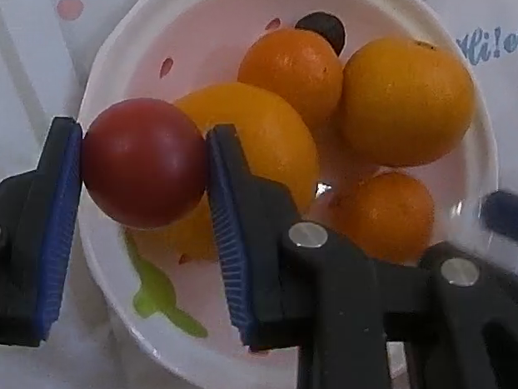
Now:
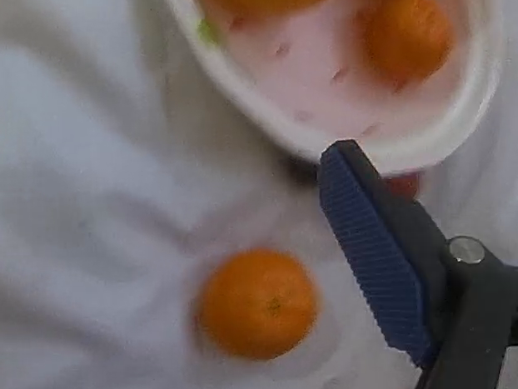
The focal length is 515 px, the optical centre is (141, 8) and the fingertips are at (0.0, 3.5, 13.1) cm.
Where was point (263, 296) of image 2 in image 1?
out of view
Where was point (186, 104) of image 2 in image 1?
[131, 354]
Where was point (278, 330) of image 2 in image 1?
out of view
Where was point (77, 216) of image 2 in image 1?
out of view
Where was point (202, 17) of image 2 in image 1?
[140, 282]
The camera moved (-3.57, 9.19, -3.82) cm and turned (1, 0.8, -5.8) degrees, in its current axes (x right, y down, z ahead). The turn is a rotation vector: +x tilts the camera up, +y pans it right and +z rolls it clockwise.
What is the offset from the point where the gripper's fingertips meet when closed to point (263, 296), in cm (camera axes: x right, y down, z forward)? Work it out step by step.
Match in image 1: out of view, so can't triangulate
Estimated depth ≈ 15.8 cm
Right of the camera ≈ 4.3 cm
Down from the camera ≈ 10.2 cm
From the fingertips = (right, down, depth) - fingertips = (4.3, 10.2, 15.8) - (0.0, 3.5, 13.1) = (4.3, 6.7, 2.7) cm
Would the fingertips close on that exact spot? no
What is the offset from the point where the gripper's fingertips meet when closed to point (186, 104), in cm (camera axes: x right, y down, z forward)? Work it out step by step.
Match in image 1: (131, 354)
Lens distortion: too large to triangulate
Estimated depth ≈ 19.8 cm
Right of the camera = (x - centre x) · depth / focal length = (186 - 141) · 19.8 / 515 = 1.7 cm
Down from the camera = (y - centre y) · depth / focal length = (104 - 8) · 19.8 / 515 = 3.7 cm
From the fingertips = (right, down, depth) - fingertips = (1.7, 3.7, 19.8) - (0.0, 3.5, 13.1) = (1.7, 0.2, 6.7) cm
Would the fingertips close on that exact spot? no
